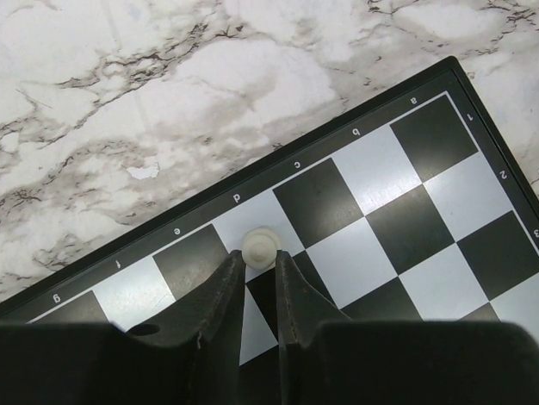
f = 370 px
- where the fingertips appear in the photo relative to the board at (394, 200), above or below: below
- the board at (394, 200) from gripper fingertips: 7.1 centimeters
